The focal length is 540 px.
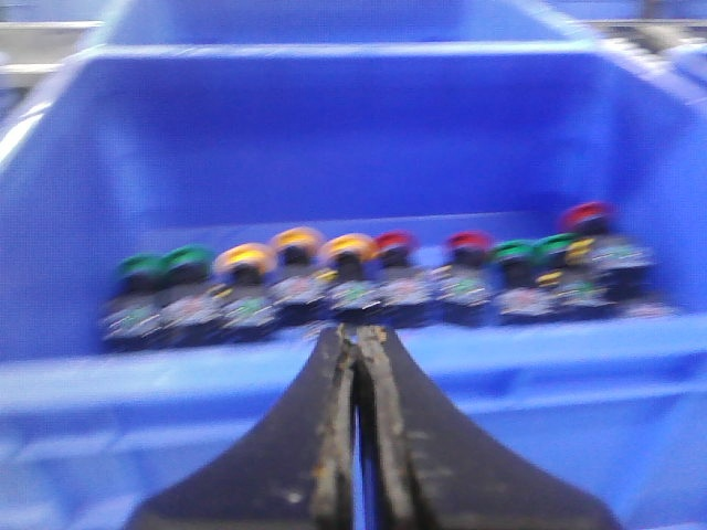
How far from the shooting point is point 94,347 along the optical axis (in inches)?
13.82

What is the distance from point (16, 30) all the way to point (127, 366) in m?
1.01

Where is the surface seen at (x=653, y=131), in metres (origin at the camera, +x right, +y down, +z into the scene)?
(0.217, -0.079, 0.396)

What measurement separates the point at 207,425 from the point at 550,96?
401 millimetres

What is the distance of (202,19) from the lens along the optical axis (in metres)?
0.69

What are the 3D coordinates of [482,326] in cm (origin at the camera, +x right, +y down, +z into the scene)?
(9.6, 6.4, 40.8)

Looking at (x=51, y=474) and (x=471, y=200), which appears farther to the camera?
(x=471, y=200)

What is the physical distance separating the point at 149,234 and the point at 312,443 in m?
0.44

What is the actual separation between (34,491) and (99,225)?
9.02 inches

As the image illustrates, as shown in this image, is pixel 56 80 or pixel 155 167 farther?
pixel 155 167

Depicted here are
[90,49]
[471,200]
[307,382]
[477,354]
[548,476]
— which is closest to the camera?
[548,476]

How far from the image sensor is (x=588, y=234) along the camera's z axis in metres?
0.41

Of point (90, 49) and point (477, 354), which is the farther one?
point (90, 49)

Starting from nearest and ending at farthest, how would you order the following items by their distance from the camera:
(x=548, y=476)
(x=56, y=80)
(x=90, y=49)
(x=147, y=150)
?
(x=548, y=476) → (x=56, y=80) → (x=90, y=49) → (x=147, y=150)

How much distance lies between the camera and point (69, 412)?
0.17m

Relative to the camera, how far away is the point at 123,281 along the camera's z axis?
40.1 cm

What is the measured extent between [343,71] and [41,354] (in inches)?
11.18

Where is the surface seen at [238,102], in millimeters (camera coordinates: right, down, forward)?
(-92, -109, 427)

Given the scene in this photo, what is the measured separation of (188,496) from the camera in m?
0.06

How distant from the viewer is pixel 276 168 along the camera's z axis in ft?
1.53

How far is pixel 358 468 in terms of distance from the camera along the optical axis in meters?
0.14

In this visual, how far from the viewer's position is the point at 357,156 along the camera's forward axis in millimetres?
471

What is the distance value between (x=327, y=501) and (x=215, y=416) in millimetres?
120
